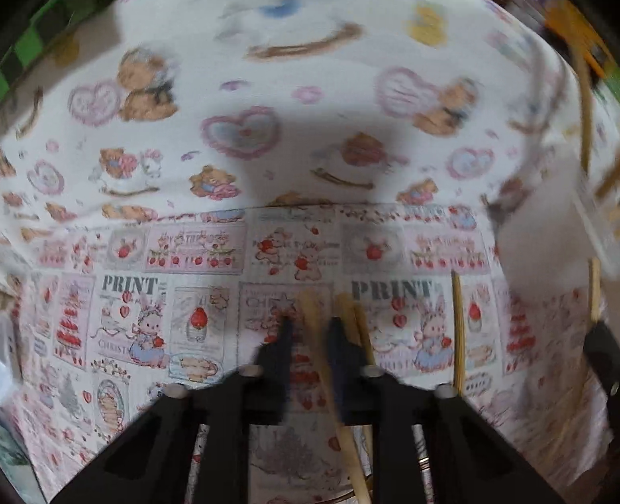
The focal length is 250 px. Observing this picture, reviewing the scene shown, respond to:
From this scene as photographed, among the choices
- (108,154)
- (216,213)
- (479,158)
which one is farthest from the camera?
(216,213)

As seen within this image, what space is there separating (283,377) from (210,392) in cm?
2.6

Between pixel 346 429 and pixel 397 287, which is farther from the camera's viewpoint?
pixel 397 287

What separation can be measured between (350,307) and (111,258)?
17.2cm

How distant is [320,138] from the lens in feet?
0.35

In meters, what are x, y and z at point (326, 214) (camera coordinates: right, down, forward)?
(0.011, -0.024, 0.156)

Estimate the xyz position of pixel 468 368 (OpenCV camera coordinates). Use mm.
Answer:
(101, 72, 118)

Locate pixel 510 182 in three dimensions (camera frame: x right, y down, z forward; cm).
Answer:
(15.1, -5.4, 13.3)

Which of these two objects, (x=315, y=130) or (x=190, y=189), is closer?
(x=315, y=130)

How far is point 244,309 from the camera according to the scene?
0.13 metres

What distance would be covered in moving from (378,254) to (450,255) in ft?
0.18

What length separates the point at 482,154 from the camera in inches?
4.40

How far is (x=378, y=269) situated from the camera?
5.63 inches

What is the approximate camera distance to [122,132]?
0.08 meters

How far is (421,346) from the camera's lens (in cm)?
12.5

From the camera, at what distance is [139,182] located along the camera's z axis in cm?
11.2

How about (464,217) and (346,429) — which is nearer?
(346,429)

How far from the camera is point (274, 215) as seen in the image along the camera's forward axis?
15.4 centimetres

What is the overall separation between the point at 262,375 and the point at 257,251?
0.08 m

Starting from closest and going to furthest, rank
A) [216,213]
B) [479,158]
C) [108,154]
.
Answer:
[108,154]
[479,158]
[216,213]

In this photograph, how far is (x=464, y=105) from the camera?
82mm

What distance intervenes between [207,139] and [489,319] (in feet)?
0.66

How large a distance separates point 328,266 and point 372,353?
5.6 cm
